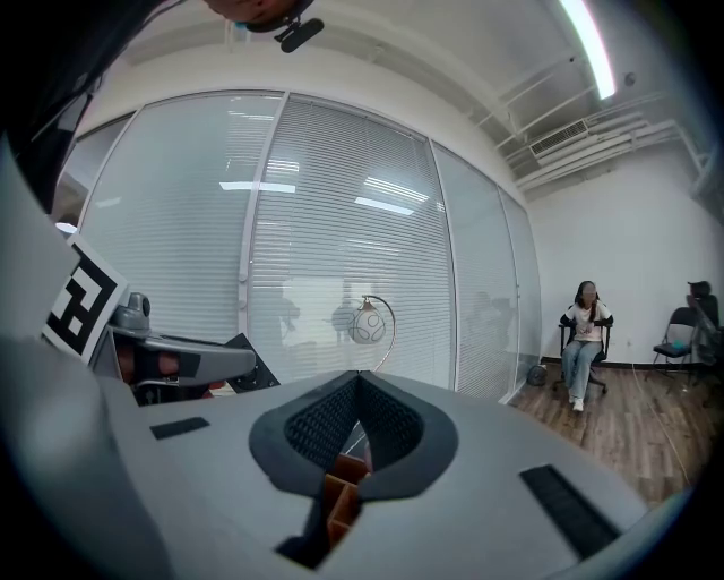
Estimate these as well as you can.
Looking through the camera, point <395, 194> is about 89cm away.
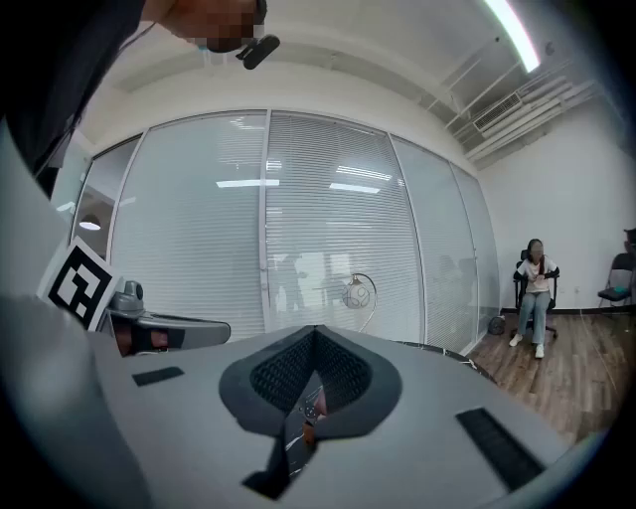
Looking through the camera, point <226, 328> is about 15cm away.
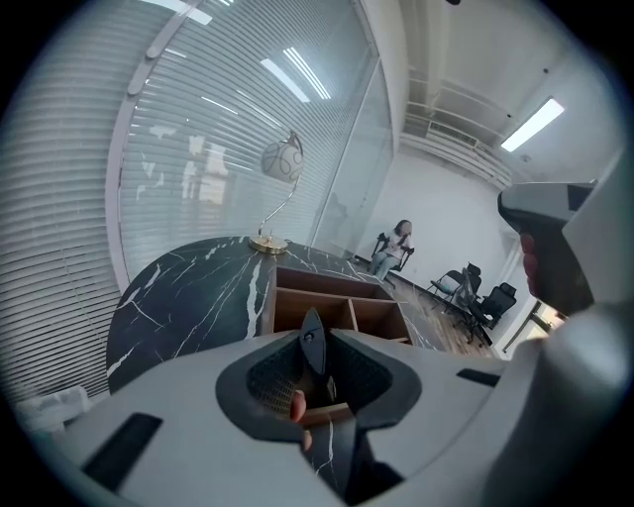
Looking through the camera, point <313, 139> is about 67cm away.
